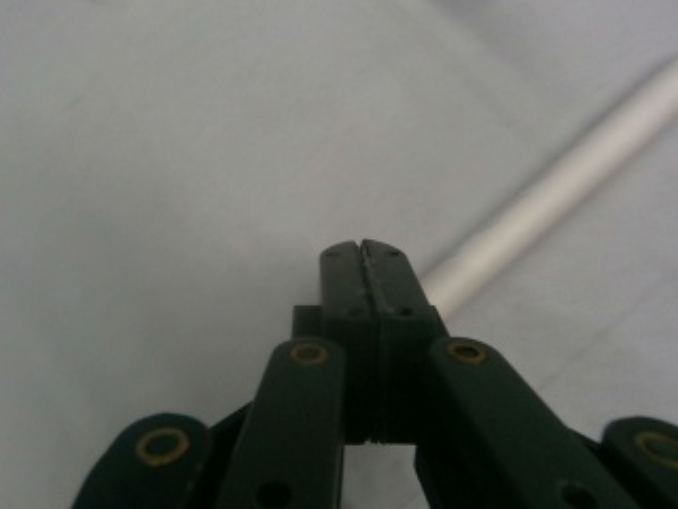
How far into the scene is the white pen at (568, 168), counting from the camera? (Unit: mm) Digits only.

139

what depth is the spot at pixel (592, 387) at
(Unit: mm) Digits only.

127

depth from camera for the spot at pixel (545, 119)
(Unit: mm) Digits only.

142

Quick one: depth of the spot at pixel (643, 314)? (Unit: mm) Digits only.

130

From the camera, how far is the spot at pixel (157, 283)? (Unit: mm) Digits only.

137

